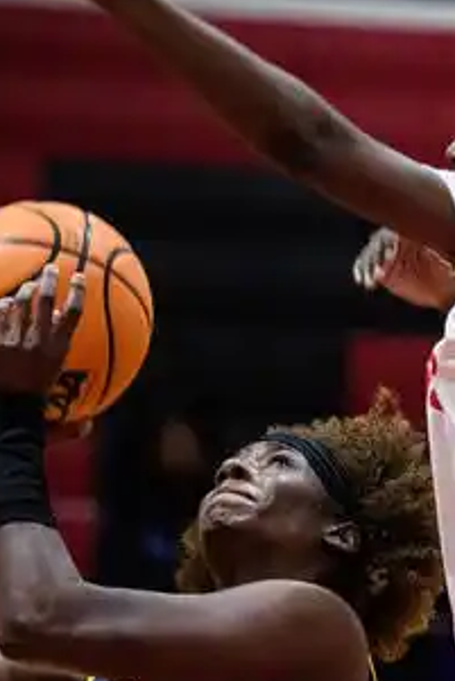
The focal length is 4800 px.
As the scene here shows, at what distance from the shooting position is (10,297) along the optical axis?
588 cm

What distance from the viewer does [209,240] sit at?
699 inches

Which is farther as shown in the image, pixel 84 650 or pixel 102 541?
pixel 102 541

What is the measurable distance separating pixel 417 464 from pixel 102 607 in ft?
3.26

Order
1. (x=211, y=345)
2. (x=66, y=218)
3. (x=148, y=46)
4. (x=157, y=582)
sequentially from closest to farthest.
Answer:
(x=148, y=46), (x=66, y=218), (x=157, y=582), (x=211, y=345)

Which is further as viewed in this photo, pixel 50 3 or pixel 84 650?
pixel 50 3

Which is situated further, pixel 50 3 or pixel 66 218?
pixel 50 3

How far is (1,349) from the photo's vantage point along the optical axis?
219 inches

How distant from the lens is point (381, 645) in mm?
6389

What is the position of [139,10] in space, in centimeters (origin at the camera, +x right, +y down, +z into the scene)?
(-10, -36, 522)

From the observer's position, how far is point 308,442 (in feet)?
20.4

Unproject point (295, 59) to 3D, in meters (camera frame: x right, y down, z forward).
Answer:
(0.27, -1.10, 18.82)

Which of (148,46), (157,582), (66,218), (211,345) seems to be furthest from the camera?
(211,345)

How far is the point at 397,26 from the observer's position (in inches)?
757

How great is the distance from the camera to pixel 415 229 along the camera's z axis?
545cm

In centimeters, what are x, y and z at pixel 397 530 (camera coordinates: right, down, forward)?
(22, 25, 622)

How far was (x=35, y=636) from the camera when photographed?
17.7ft

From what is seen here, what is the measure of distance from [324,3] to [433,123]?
119cm

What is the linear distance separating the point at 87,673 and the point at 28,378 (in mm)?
350

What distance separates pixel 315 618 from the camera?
227 inches

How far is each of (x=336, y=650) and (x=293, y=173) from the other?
70 cm

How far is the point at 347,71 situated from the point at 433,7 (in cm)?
70

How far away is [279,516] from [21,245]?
0.49 metres
